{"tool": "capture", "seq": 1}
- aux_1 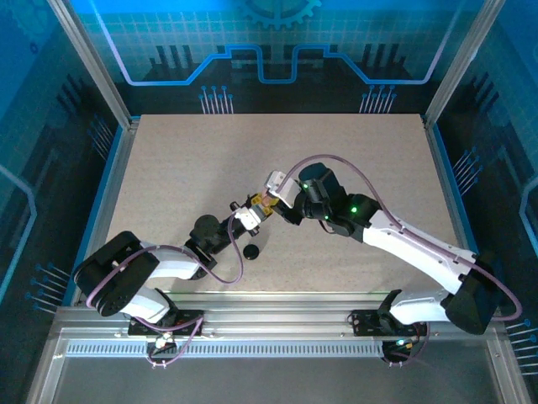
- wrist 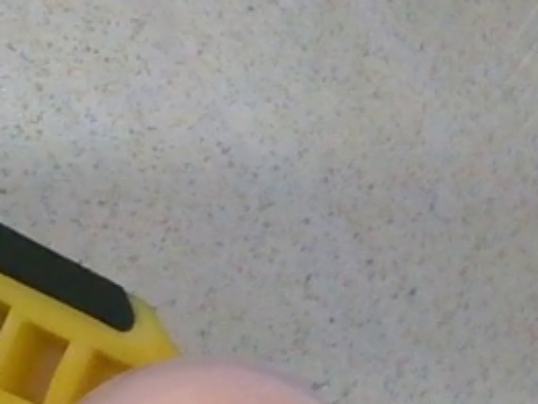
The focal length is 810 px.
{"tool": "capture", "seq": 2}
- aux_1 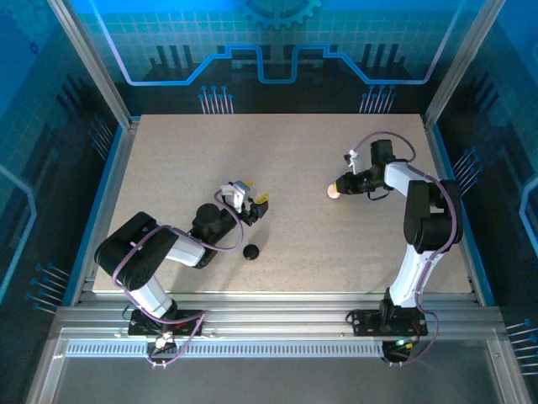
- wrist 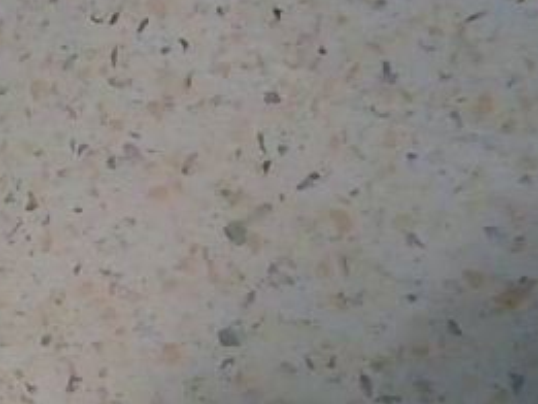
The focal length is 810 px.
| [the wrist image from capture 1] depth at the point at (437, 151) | 507 mm |
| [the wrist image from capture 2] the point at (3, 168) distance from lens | 156 mm |
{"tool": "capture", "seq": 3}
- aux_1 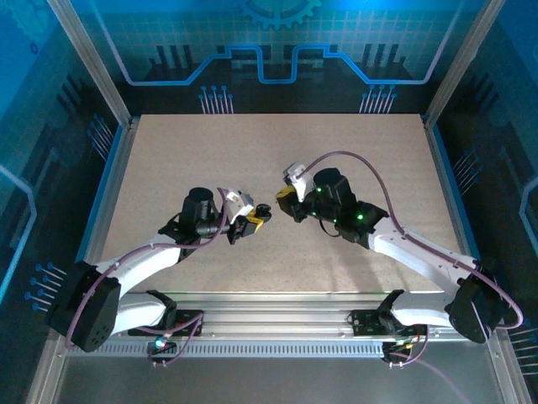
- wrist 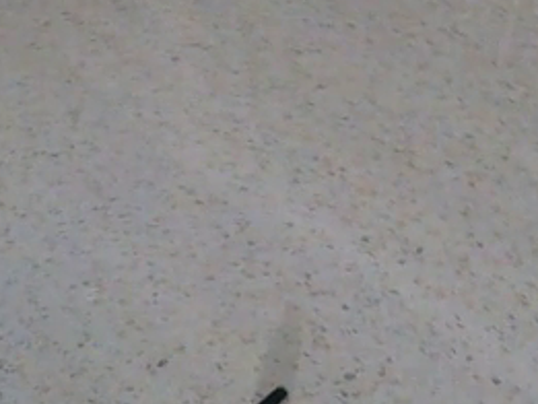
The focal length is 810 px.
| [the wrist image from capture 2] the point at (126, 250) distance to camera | 143 mm |
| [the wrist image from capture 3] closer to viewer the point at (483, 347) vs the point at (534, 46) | The point at (483, 347) |
